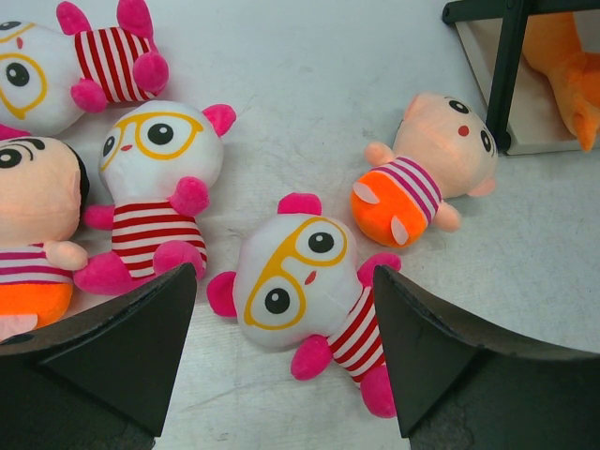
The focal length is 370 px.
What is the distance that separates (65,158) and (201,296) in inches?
6.74

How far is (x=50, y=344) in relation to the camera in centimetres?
6.9

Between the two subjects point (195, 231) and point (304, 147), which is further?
point (304, 147)

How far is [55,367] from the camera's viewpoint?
64 millimetres

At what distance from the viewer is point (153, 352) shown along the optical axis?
0.11 m

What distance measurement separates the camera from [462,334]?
3.07 inches

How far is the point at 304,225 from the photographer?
1.028 feet

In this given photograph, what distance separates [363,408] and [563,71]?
43.4 cm

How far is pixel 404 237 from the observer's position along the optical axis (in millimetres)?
345

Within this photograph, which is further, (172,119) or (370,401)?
(172,119)

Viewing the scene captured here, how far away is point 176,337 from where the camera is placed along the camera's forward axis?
5.00 inches

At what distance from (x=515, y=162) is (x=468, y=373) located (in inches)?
18.53

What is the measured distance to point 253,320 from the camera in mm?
302

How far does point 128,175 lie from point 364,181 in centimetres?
21.2

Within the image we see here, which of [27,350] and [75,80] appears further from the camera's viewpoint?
[75,80]

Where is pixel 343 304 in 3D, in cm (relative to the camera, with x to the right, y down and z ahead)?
(3.6, 6.0, 29.6)

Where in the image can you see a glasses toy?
(282,295)

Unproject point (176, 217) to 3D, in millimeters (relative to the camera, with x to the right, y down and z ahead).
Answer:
(-104, -10, 316)
